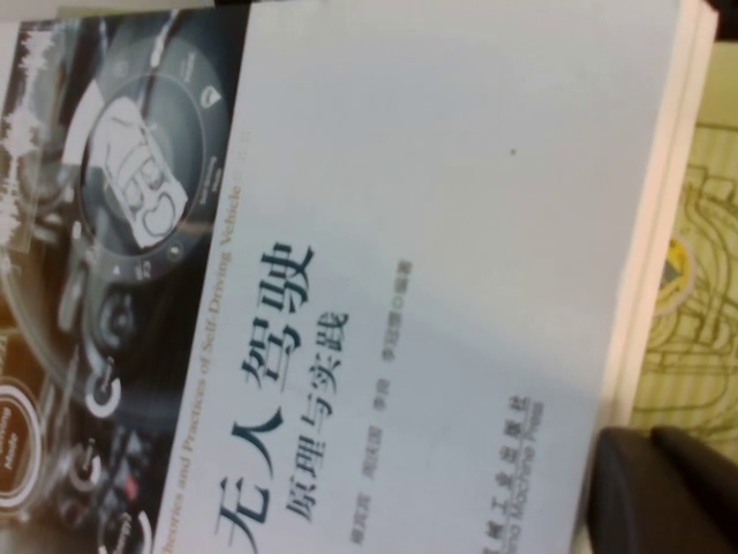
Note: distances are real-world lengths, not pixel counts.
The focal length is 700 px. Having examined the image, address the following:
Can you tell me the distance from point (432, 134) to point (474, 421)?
2.12 inches

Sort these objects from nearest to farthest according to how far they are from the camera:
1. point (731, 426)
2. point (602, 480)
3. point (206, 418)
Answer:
point (602, 480), point (731, 426), point (206, 418)

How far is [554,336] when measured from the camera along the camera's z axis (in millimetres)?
119

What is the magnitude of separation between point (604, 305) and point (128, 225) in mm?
119

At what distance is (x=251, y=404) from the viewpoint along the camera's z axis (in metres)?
0.15

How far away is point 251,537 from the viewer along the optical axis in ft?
0.49

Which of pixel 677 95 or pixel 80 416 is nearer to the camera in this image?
pixel 677 95

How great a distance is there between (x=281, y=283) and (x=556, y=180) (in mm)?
61

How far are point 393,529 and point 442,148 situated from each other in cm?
7.2

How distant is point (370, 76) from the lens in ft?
0.46

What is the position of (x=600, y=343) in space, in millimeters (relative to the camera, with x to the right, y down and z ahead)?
(38, 8, 115)

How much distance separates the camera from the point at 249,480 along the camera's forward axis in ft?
0.50

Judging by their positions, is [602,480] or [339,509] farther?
[339,509]

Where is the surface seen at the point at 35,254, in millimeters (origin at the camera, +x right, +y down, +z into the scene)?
(-93, -11, 197)

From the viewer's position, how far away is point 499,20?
0.13 meters

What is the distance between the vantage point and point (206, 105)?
6.49 inches

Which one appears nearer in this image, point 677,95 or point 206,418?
point 677,95

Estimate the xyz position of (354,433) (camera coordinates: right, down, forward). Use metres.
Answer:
(-0.002, 0.028, 0.138)

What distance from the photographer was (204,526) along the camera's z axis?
157 mm

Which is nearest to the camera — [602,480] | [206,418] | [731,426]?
[602,480]

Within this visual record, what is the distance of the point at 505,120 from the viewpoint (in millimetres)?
125

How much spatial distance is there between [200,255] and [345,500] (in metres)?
0.07

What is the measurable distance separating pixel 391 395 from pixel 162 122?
9.1 centimetres
